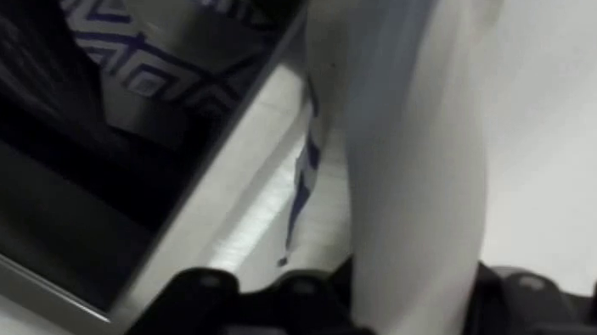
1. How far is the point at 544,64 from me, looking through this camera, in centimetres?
21.6 cm
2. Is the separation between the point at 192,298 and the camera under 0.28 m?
yes
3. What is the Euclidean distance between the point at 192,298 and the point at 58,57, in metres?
0.356 m
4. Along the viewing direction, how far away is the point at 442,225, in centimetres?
14.0 cm
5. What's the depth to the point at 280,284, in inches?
5.0 in
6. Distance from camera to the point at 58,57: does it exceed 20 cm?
yes
